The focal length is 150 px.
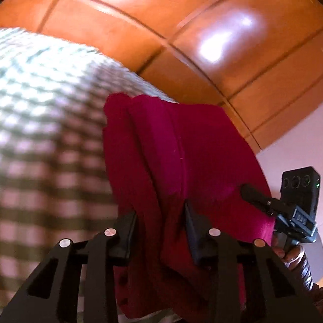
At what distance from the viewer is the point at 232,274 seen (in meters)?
0.046

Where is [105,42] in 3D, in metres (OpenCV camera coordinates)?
(-0.171, -0.372, 0.346)

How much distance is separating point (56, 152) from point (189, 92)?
22.19 inches

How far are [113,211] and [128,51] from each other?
1.561 feet

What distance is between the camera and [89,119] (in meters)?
0.204

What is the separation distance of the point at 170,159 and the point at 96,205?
9.3cm

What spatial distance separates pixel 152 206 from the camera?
0.110 m

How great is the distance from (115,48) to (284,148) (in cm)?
139.8

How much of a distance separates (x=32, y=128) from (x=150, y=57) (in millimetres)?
440

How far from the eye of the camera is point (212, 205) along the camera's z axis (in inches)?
5.44

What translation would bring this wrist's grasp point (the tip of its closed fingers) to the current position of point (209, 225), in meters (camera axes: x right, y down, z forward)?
(0.030, -0.002, -0.046)

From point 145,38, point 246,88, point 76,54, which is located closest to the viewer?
point 76,54

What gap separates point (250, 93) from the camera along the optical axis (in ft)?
2.012

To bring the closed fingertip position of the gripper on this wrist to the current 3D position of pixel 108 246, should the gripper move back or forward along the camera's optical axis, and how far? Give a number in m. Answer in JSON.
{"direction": "back", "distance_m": 0.063}

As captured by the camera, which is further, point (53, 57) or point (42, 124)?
point (53, 57)

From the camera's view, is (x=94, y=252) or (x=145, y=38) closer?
(x=94, y=252)

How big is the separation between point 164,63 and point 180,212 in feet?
1.681

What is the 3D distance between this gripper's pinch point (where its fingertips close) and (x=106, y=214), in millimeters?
64

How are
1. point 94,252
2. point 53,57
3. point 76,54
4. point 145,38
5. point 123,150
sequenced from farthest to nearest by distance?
point 145,38, point 76,54, point 53,57, point 123,150, point 94,252

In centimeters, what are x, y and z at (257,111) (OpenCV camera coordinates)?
(55.8, -29.8, 72.9)

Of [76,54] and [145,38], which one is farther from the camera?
[145,38]

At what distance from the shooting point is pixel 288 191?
0.172 metres

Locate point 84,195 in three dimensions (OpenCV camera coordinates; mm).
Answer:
(-82, 35, 146)

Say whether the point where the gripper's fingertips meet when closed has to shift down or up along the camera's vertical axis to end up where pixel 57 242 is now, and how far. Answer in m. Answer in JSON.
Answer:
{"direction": "down", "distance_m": 0.033}

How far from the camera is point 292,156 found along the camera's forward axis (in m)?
0.955

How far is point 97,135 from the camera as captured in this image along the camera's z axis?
200 millimetres

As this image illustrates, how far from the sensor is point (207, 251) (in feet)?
0.216
